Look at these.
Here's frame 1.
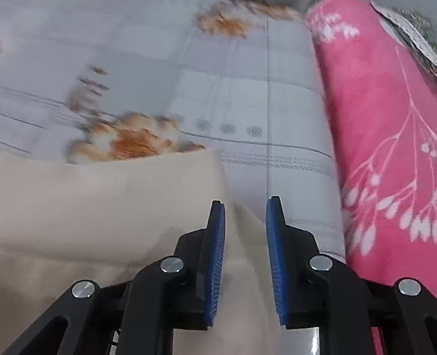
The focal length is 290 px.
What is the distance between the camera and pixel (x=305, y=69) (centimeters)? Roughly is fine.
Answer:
About 34cm.
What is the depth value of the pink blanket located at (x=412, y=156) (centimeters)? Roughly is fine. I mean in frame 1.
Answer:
About 25cm.
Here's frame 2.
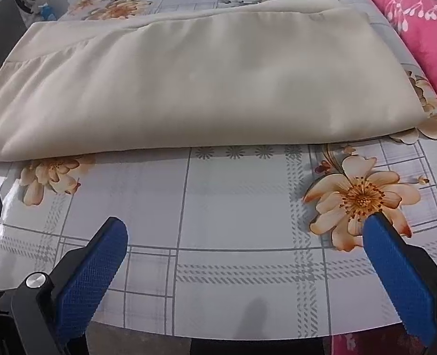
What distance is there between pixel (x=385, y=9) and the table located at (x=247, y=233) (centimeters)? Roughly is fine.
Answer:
About 44cm.
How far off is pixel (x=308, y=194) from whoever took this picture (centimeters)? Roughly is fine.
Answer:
About 21cm.
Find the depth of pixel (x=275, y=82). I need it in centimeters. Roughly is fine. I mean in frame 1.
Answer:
About 31cm.
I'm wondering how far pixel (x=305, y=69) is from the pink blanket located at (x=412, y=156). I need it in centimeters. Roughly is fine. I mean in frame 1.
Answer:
About 17cm.
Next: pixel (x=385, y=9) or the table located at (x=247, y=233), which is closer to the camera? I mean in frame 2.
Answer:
The table located at (x=247, y=233).
